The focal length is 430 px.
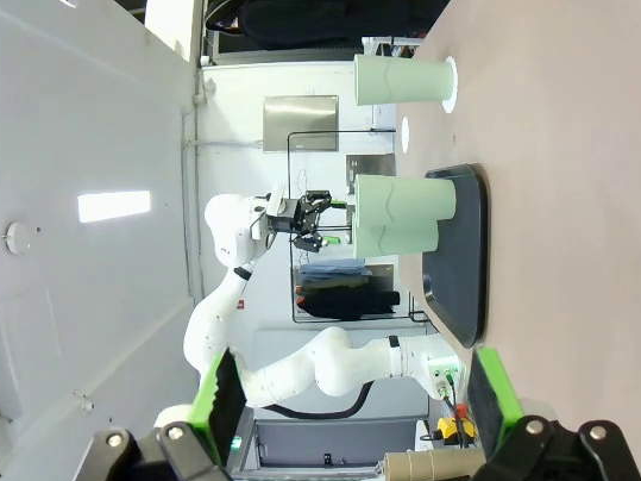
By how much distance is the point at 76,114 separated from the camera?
7.425 ft

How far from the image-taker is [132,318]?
3.10 meters

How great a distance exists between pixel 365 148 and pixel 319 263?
4.141 feet

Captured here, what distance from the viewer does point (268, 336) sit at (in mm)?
4575

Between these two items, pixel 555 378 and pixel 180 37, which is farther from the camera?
pixel 180 37

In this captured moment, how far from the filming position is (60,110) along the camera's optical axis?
6.826 feet

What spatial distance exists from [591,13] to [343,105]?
4162 mm

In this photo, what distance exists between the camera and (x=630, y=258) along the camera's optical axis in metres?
0.24

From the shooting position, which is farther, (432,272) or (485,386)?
(432,272)

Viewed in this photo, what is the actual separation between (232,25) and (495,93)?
233.0cm

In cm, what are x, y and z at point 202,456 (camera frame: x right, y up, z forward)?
(-2.7, -4.8, 8.5)

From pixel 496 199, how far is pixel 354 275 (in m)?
3.91

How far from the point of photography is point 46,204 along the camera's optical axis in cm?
204.4

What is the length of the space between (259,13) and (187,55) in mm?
2015

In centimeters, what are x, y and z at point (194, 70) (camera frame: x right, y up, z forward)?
(-134.2, 176.5, 416.7)

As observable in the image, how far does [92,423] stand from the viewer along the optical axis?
2.34m

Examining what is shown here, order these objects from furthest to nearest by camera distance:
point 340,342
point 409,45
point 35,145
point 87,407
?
1. point 409,45
2. point 87,407
3. point 35,145
4. point 340,342

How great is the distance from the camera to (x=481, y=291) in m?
0.54

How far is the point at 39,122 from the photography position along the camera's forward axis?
190.3cm

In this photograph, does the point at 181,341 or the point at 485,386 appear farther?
the point at 181,341

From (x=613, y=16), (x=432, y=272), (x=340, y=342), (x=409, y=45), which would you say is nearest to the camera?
(x=613, y=16)

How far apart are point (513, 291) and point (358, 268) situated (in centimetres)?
392.9

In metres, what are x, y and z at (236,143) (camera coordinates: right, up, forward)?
(-0.883, 0.999, 4.345)
